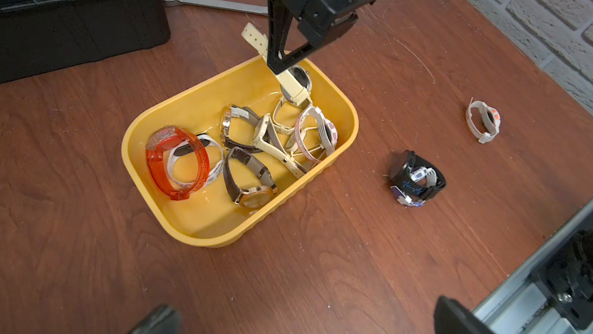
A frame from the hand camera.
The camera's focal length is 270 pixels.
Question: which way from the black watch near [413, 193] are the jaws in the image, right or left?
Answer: left

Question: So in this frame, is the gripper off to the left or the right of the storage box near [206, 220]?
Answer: right

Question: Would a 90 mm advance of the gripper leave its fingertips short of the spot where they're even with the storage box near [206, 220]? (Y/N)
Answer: Y

